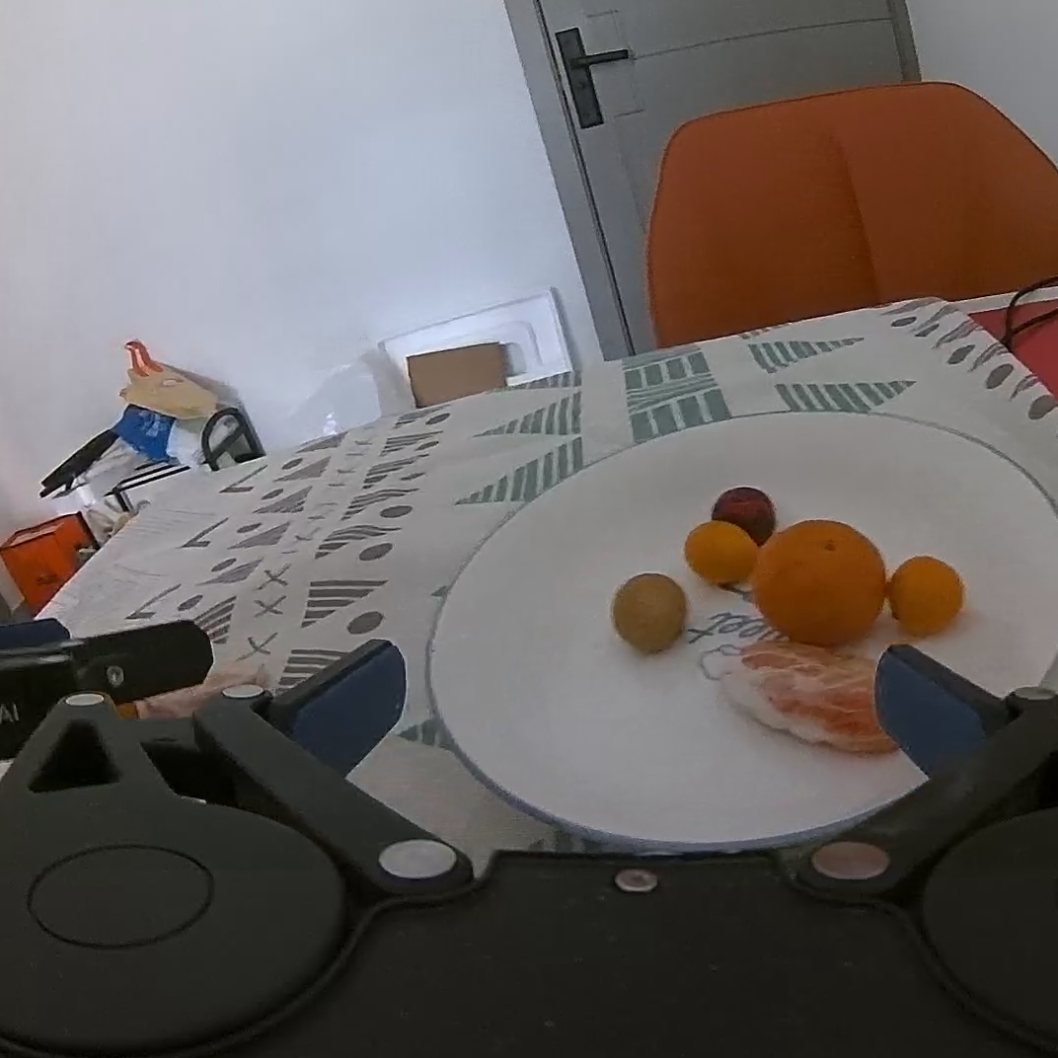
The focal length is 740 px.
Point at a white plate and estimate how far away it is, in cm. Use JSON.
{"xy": [617, 743], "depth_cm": 20.9}
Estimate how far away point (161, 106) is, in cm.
141.6
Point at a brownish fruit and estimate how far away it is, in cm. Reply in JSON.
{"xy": [650, 605], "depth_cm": 24.2}
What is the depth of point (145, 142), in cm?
145.5
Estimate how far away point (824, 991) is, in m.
0.041
